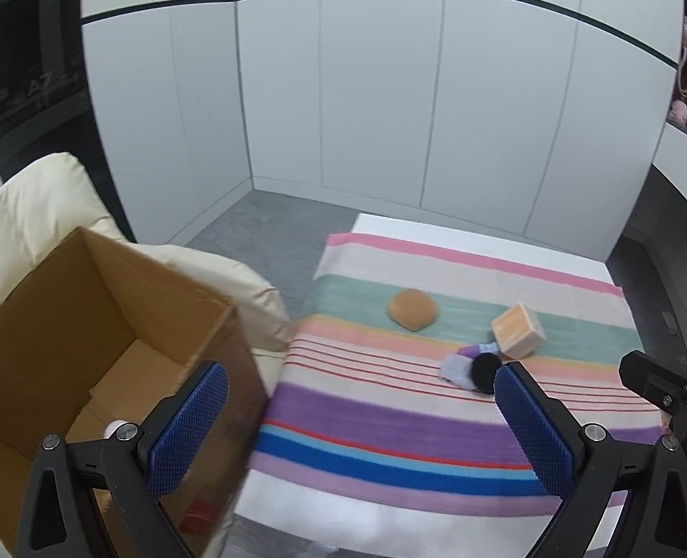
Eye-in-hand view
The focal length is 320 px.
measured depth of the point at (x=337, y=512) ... 24.8 centimeters
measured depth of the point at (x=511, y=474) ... 26.1 centimeters
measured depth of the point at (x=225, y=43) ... 103.5 centimeters
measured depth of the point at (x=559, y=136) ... 86.4 centimeters
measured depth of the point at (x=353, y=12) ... 86.2 centimeters
